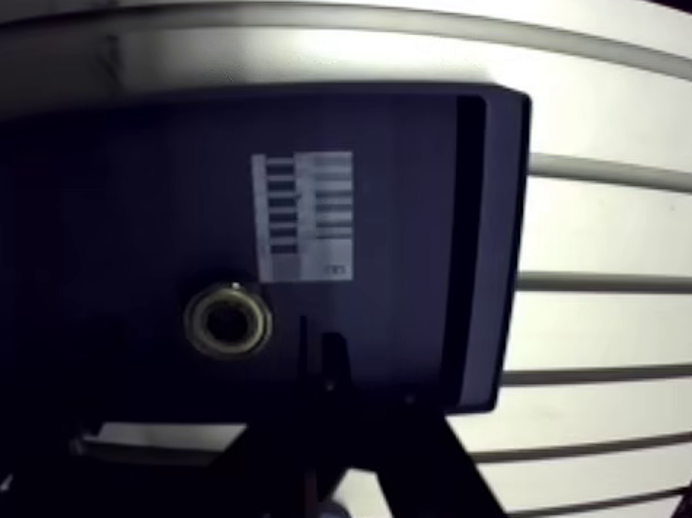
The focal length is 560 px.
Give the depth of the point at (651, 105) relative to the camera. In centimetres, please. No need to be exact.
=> Around 20 centimetres.
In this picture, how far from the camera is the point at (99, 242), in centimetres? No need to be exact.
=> About 20 centimetres from the camera.
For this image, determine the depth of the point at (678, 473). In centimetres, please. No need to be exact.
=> I'd estimate 29 centimetres.
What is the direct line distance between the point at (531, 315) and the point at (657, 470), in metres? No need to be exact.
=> Roughly 0.16 metres.
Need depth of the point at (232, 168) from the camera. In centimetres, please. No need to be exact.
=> About 20 centimetres from the camera.
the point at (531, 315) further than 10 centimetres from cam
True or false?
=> True.
